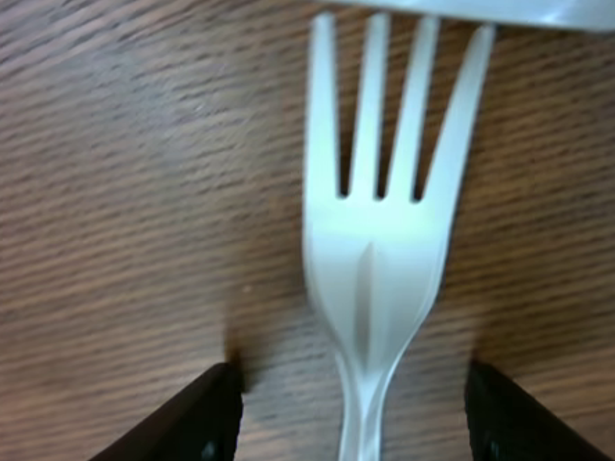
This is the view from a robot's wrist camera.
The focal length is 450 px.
Prompt: What is the distance between the camera and the spot at (x=542, y=14)? (in meters)
Response: 0.065 m

Prompt: What is the distance between the camera and the spot at (x=506, y=6)? (in meters)
Response: 0.065 m

Prompt: Estimate depth: the spot at (x=190, y=87). (in meters)
Response: 0.080 m

Prompt: Compare the depth of the spot at (x=74, y=384) and the spot at (x=212, y=86). Which is farther?
Response: the spot at (x=74, y=384)

Prompt: Estimate the real-world distance between the spot at (x=506, y=6) and the spot at (x=542, y=14). (in meters)
Response: 0.006 m

Prompt: Find the distance between the spot at (x=283, y=302) and the camera. (in meters)
Response: 0.094 m

